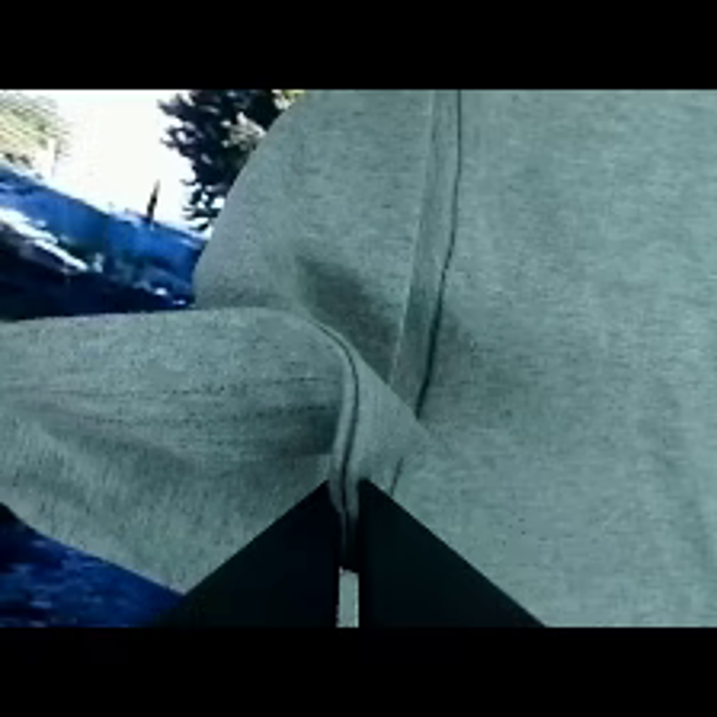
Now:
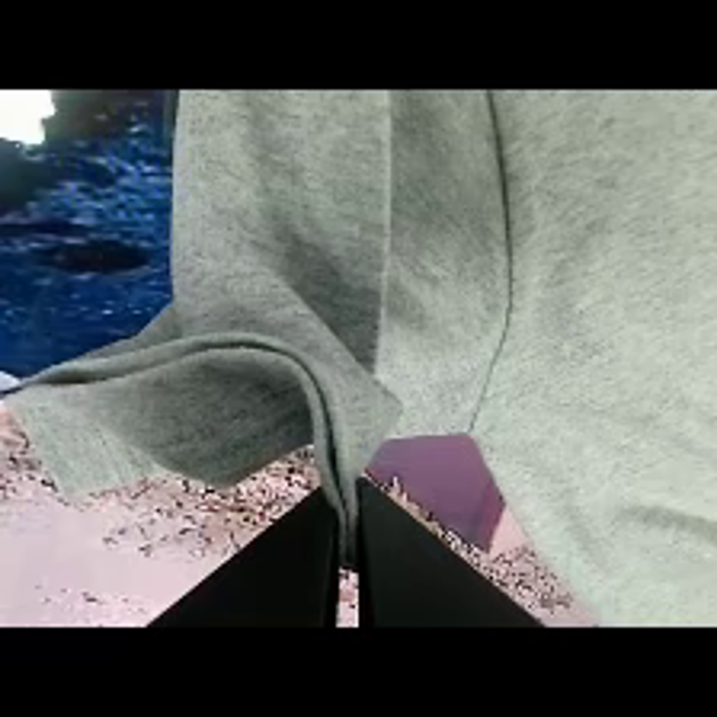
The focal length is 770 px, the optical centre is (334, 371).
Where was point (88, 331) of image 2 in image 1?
out of view
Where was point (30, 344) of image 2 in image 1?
out of view
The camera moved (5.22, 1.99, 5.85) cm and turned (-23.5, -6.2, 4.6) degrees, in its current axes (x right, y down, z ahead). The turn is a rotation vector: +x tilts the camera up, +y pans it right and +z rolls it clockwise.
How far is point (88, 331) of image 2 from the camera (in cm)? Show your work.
Same point in image 1: out of view, so can't triangulate
Depth by eye ≈ 23.5 cm
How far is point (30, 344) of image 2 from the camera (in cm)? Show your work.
Same point in image 1: out of view, so can't triangulate
Depth by eye ≈ 23.4 cm
